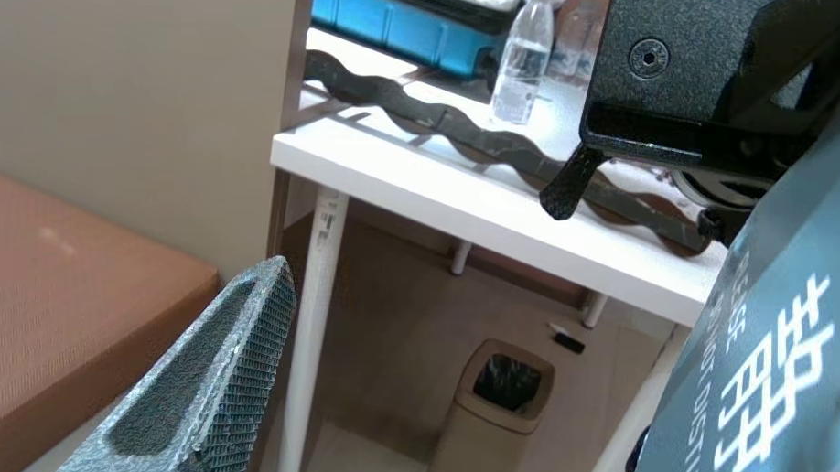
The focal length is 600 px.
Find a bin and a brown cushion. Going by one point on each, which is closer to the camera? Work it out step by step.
Bin: at (505, 384), depth ~ 117.9 cm
Brown cushion: at (37, 302), depth ~ 63.1 cm
Compare the depths: 63.1 < 117.9
Answer: brown cushion
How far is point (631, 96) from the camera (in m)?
0.167
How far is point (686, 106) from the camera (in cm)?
16.2
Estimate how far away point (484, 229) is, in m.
0.650
